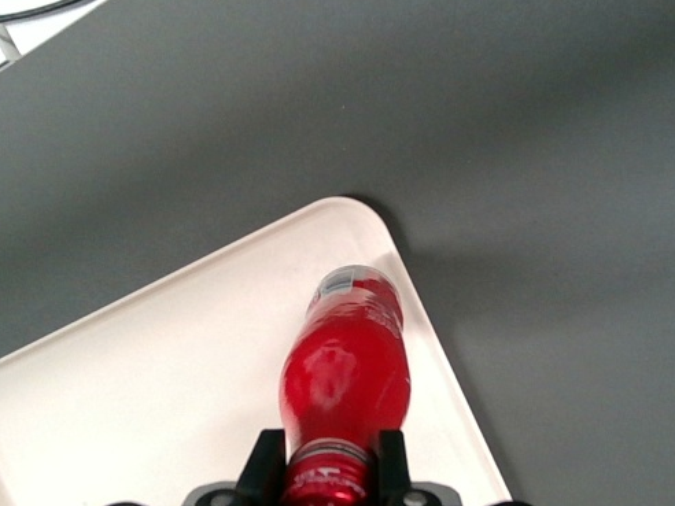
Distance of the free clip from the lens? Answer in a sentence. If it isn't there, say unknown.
unknown
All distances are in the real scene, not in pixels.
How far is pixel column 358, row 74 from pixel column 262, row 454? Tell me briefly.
Around 25.2 cm.
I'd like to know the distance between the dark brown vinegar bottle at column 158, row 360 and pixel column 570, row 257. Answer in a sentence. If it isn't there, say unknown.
unknown
